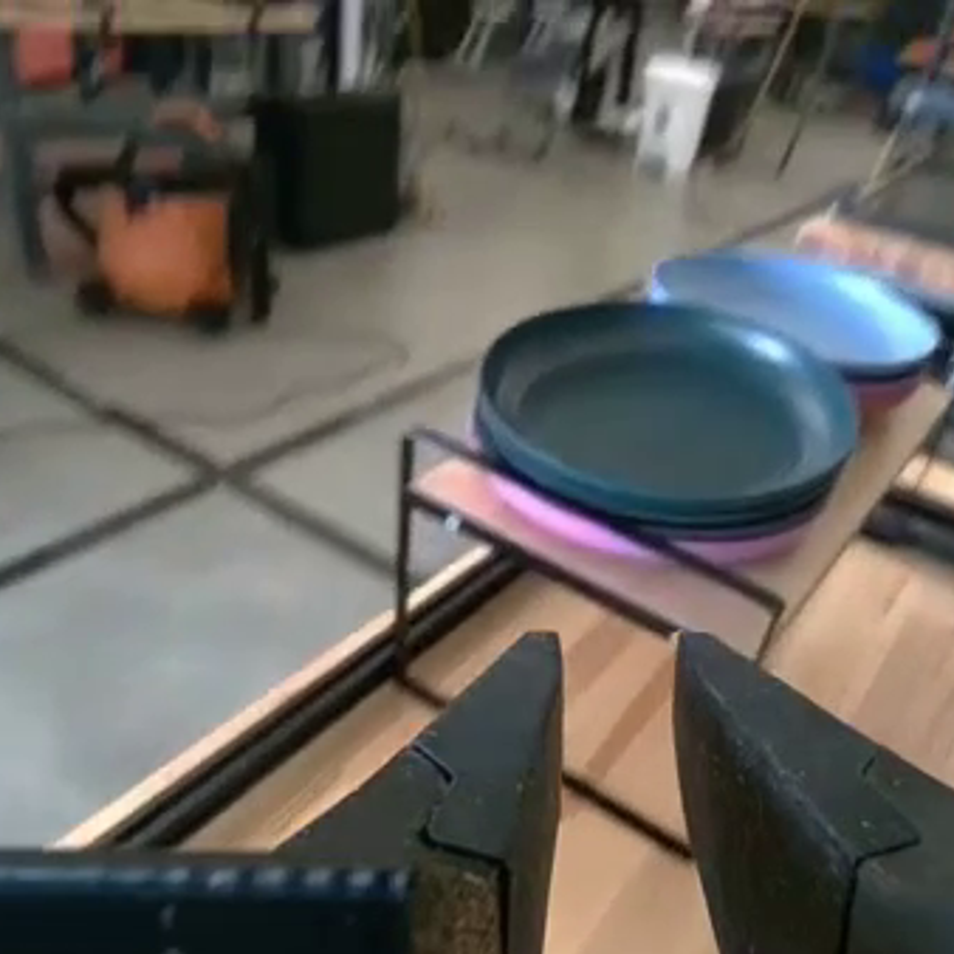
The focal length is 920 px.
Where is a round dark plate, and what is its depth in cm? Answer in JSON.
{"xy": [661, 410], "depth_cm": 49.8}
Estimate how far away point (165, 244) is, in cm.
289.6
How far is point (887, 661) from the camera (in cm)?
64.5
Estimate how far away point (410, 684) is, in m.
0.559
